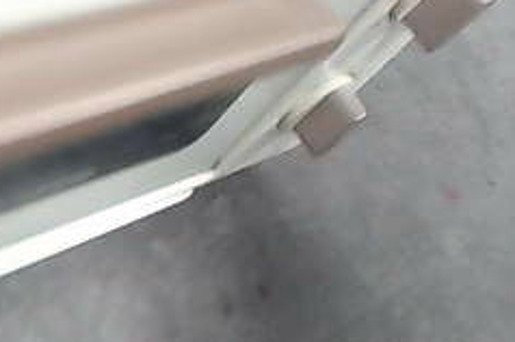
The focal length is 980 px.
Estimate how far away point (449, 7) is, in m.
0.355
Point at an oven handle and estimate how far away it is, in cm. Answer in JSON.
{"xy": [78, 74], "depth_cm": 20.7}
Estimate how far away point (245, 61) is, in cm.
23.2
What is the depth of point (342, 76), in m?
0.411
